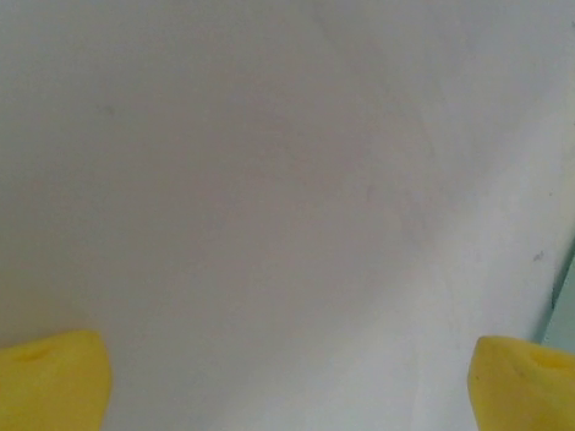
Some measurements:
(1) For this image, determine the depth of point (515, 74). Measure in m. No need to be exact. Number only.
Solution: 0.15
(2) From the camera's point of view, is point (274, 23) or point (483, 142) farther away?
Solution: point (483, 142)
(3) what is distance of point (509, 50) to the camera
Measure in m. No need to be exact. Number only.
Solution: 0.15
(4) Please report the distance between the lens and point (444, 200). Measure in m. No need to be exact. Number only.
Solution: 0.14
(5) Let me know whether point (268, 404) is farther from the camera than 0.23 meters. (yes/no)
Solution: no
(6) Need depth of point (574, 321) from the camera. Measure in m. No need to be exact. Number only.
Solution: 0.22
